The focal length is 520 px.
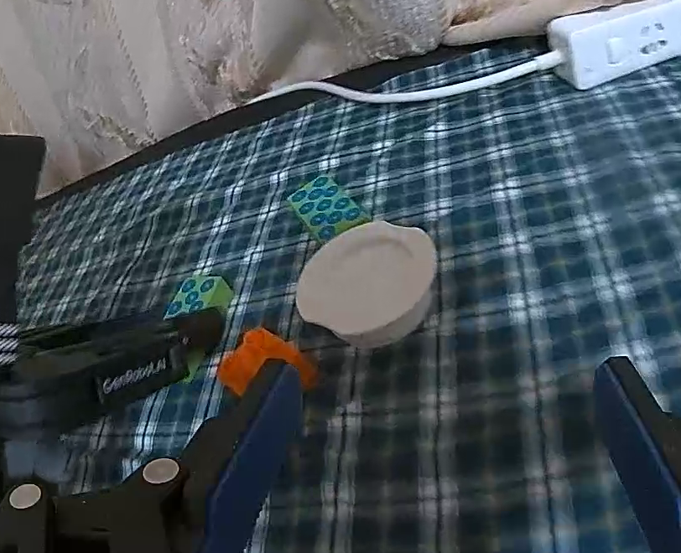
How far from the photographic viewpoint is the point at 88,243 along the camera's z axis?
0.431 m

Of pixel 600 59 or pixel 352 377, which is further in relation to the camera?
pixel 600 59

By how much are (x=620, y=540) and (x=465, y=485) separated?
2.23 inches

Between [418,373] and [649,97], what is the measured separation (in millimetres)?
222

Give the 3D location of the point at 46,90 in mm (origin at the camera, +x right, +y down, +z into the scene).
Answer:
(-328, -185, 468)

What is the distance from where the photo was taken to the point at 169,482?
0.080m

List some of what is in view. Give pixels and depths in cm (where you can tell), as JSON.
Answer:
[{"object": "lid", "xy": [368, 281], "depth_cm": 22.5}, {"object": "orange brick", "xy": [259, 361]}, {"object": "white power strip", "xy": [657, 43], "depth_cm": 27.3}]

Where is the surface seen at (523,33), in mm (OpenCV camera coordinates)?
(127, -176, 327)

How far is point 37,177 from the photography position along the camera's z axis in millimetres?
158

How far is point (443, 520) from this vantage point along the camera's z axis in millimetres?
161

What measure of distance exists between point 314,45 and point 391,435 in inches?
13.66

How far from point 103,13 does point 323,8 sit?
8.86 inches

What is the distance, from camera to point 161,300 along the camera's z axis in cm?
32.0

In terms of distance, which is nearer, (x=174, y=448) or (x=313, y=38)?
(x=174, y=448)

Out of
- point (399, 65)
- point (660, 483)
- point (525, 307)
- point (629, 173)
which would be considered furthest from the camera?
point (399, 65)

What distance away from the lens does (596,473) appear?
147mm

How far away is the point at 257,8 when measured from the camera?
1.243ft

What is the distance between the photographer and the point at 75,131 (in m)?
0.514
